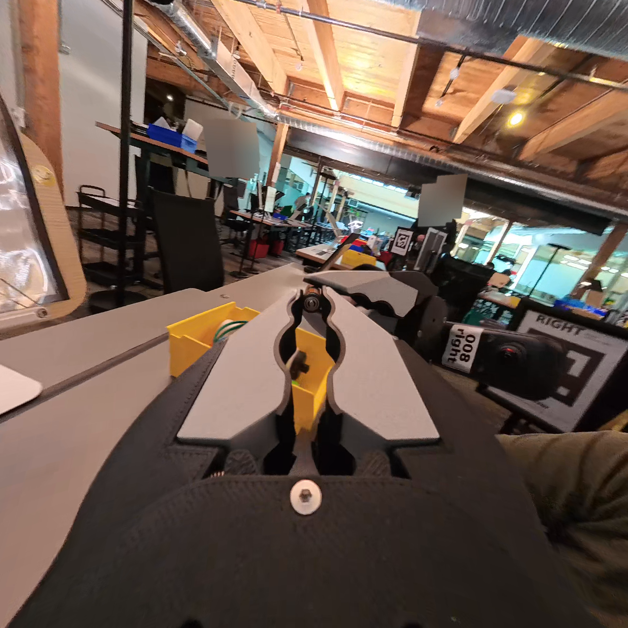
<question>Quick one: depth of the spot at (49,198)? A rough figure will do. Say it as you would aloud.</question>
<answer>thirty-five centimetres</answer>
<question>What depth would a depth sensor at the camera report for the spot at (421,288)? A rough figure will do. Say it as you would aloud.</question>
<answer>twenty-one centimetres</answer>
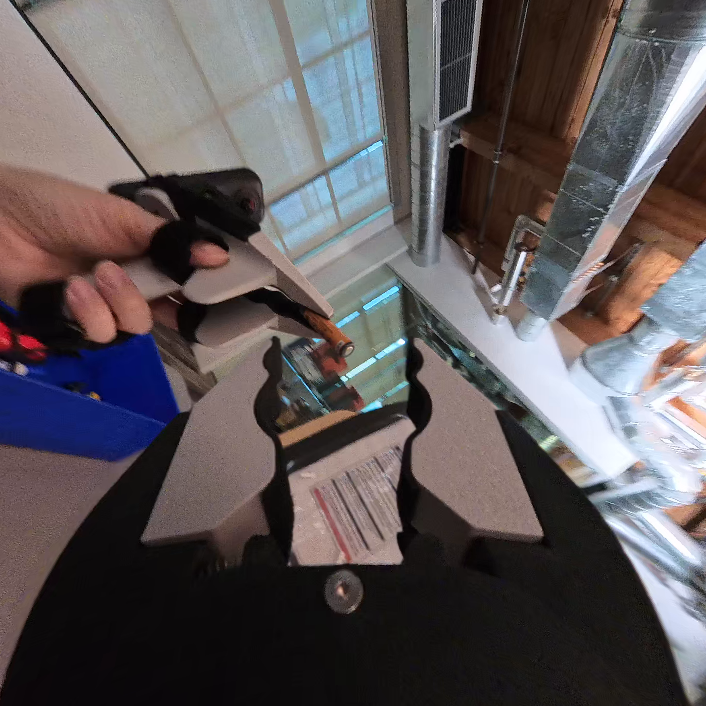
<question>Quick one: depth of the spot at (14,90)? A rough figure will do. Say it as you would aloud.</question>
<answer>one hundred seventy-nine centimetres</answer>
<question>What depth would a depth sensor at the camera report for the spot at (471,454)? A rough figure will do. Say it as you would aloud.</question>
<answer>eight centimetres</answer>
